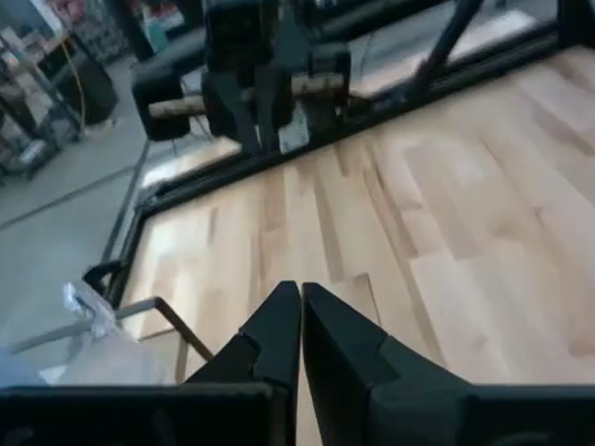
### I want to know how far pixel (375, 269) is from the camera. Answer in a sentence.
In this image, the depth of pixel (375, 269) is roughly 18.4 in.

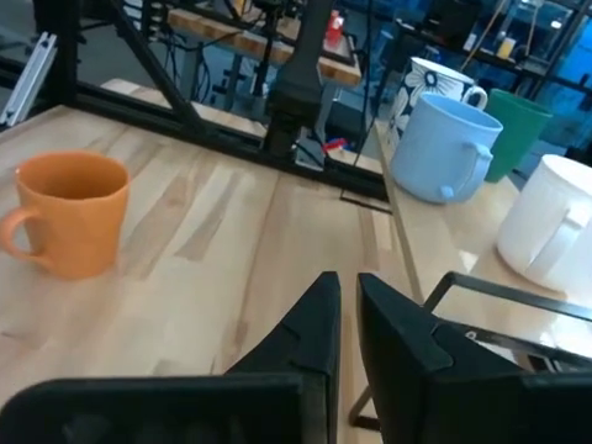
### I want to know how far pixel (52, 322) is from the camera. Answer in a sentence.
In this image, the depth of pixel (52, 322) is roughly 13.6 in.

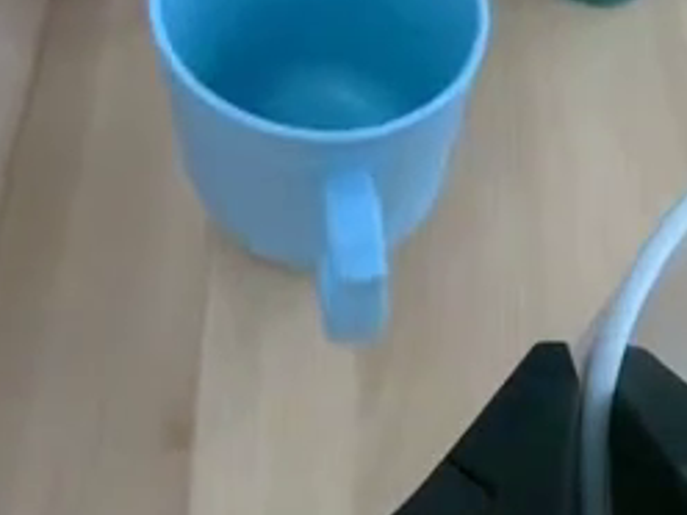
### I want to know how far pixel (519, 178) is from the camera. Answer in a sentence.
In this image, the depth of pixel (519, 178) is roughly 12.6 in.

